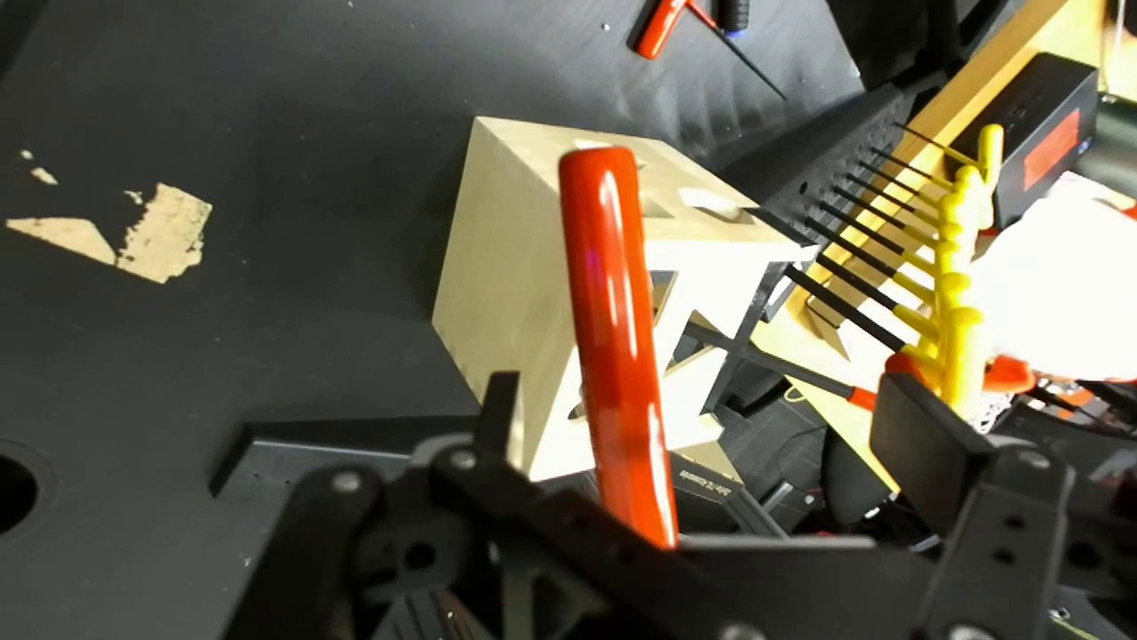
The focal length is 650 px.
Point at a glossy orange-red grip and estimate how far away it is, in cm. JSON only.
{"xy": [598, 170], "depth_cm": 14.9}
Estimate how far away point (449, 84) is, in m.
0.340
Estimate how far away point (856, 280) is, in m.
0.468
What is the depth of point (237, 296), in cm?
35.1
